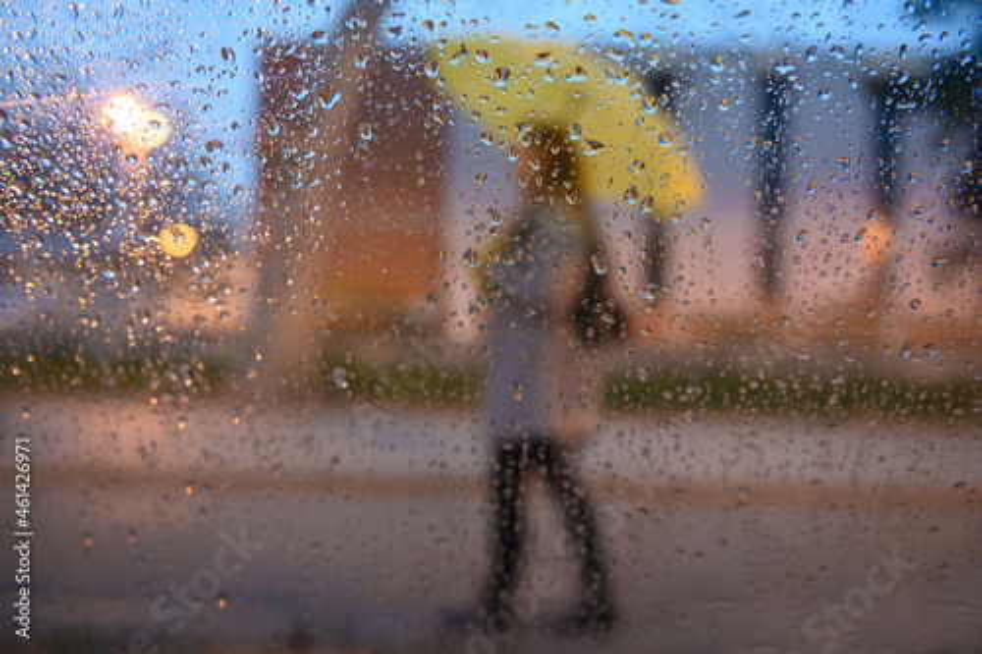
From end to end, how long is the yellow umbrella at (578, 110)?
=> 0.97 m
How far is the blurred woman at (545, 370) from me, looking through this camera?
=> 2.30 m
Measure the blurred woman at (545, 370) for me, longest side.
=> 1.63 m
